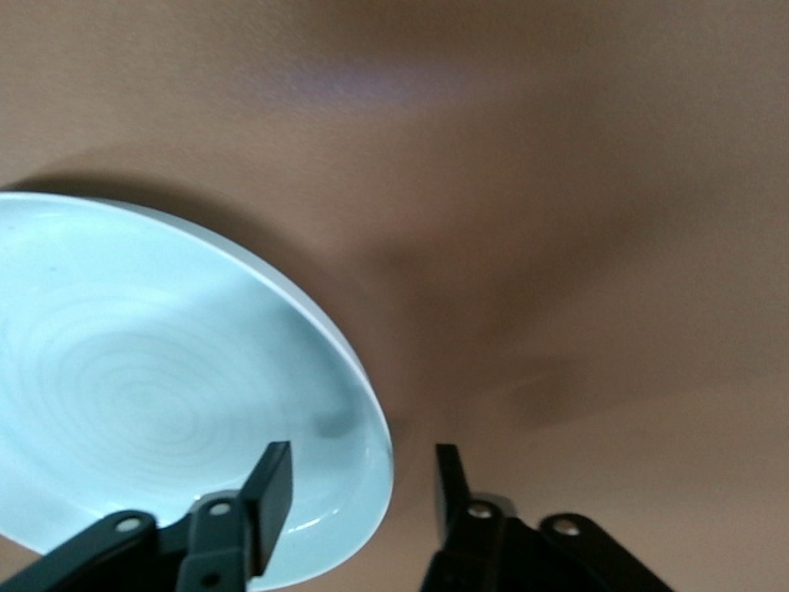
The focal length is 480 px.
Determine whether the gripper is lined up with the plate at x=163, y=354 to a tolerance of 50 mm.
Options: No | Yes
No
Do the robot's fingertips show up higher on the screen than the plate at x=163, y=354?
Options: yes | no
no
